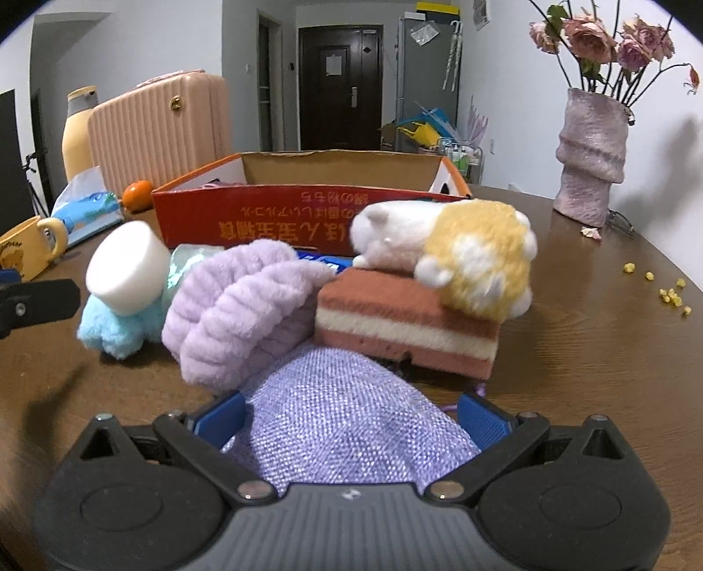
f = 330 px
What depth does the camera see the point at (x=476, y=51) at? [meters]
around 1.640 m
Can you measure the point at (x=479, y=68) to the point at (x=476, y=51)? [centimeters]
around 20.1 cm
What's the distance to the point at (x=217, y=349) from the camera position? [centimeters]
around 13.5 cm
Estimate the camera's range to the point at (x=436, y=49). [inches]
around 81.8 in
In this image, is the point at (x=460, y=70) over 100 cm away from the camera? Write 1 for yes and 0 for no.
1
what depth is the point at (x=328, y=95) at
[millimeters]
around 3877 mm
